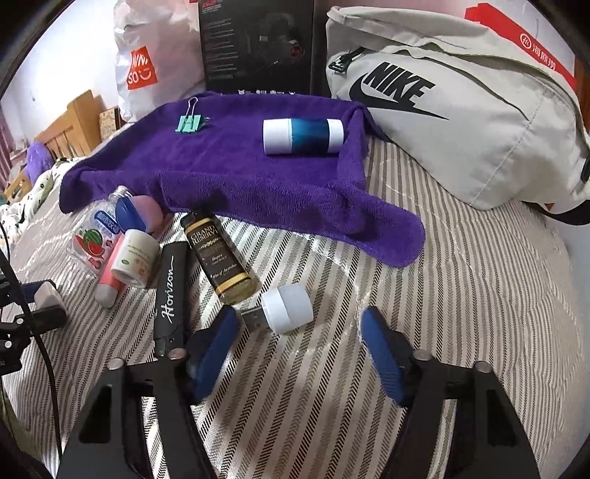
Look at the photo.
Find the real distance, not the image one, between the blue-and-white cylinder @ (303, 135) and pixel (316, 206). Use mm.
About 98 mm.
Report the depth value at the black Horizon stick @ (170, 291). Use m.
About 0.117 m.
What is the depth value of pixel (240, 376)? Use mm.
About 101 mm.
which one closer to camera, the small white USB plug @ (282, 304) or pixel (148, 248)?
The small white USB plug @ (282, 304).
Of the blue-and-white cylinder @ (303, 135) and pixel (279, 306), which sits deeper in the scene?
The blue-and-white cylinder @ (303, 135).
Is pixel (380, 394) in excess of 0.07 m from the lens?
Yes.
